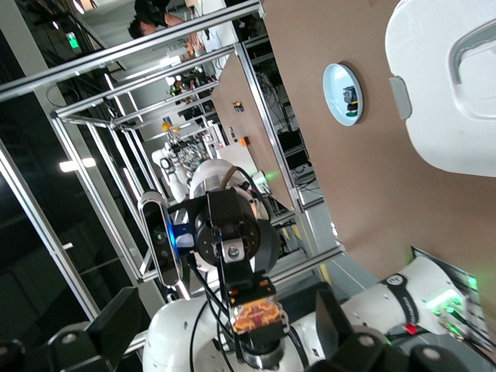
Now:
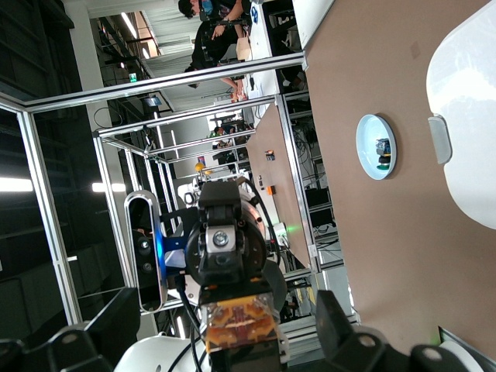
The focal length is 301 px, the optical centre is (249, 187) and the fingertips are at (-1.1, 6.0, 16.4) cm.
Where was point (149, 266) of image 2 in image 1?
[165, 253]
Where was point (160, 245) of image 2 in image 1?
[172, 235]
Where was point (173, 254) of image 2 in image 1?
[181, 237]
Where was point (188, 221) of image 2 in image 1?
[191, 211]
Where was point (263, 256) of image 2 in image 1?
[259, 235]
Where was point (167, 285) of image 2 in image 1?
[181, 263]
